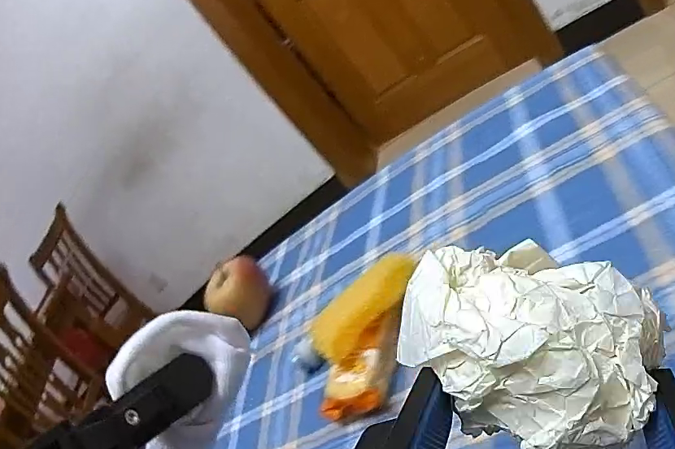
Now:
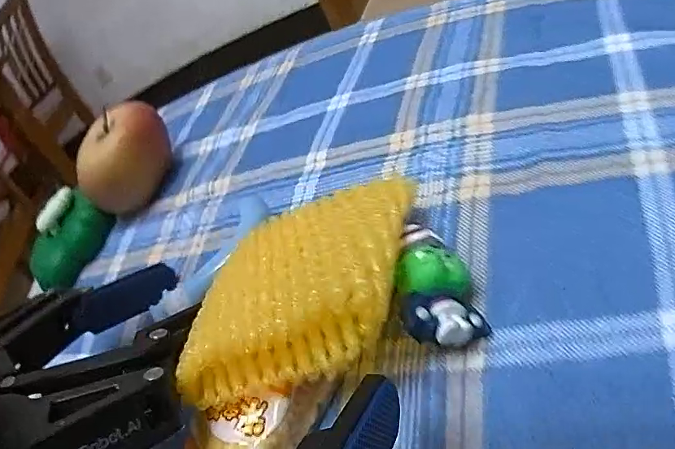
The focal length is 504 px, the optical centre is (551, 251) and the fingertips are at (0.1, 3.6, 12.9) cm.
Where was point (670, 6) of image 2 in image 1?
[553, 94]
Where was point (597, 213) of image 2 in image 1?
[517, 222]
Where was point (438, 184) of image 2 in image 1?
[439, 240]
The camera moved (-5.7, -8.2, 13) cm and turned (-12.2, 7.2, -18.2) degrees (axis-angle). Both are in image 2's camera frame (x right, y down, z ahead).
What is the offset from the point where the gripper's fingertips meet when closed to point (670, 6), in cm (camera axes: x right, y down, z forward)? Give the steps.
Match in image 1: (553, 94)
Lens distortion: too large to triangulate
Depth: about 24.8 cm
Right of the camera: about 6.6 cm
Down from the camera: about -13.4 cm
Offset = (right, down, depth) - fingertips = (6.6, -13.4, 24.8) - (0.1, 3.6, 12.9) = (6.5, -17.0, 11.9) cm
Between the fingers? no
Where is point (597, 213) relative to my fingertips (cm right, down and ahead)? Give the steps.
Match in image 1: (517, 222)
Lens distortion: small
Corrected for the turn = (517, 222) rotated by (12.2, -7.2, 18.2) degrees = (480, 91)
Shift in y = 91 - 213 = -122 px
Pixels from centre = 91 - 251 = -160 px
Depth = (focal length * move down - pixels from centre * move ahead) / shift = (504 * (-8.2) - (-160) * 13) / (-122) = (-4132.8 - (-2080)) / (-122) = -2052.8 / (-122) = 16.8 cm
Right of the camera = (x - centre x) * depth / focal length = (597 - 551) * 16.8 / 504 = 1.5 cm
Down from the camera = (y - centre y) * depth / focal length = (213 - 251) * 16.8 / 504 = -1.3 cm
Offset = (right, down, depth) - fingertips = (1.5, -1.3, 16.8) - (0.1, 3.6, 12.9) = (1.4, -4.9, 3.9) cm
Between the fingers? no
